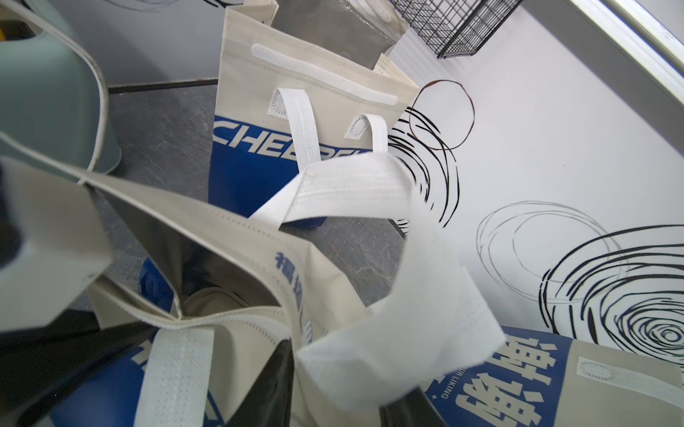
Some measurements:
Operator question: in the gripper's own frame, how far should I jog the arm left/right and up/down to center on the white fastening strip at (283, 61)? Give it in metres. left 0.043, up 0.104
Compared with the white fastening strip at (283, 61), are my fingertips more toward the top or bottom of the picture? bottom
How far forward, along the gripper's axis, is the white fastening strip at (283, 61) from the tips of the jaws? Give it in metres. 0.161
